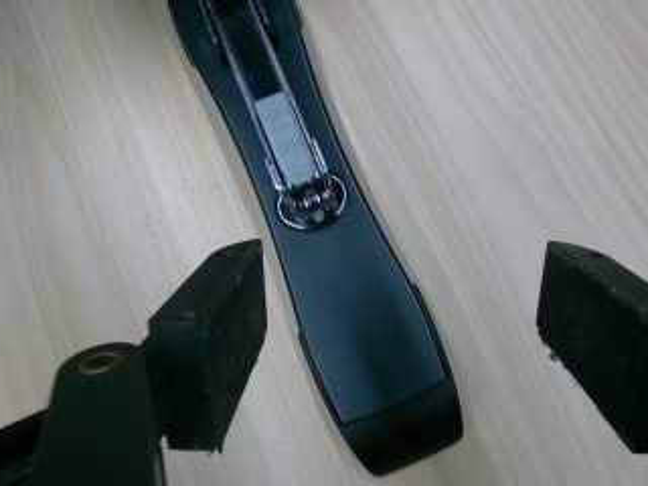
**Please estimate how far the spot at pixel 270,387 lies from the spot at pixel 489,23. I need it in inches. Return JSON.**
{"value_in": 7.4}

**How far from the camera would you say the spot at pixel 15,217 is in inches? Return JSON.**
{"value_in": 8.0}

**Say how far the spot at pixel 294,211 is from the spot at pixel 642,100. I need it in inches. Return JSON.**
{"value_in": 6.4}

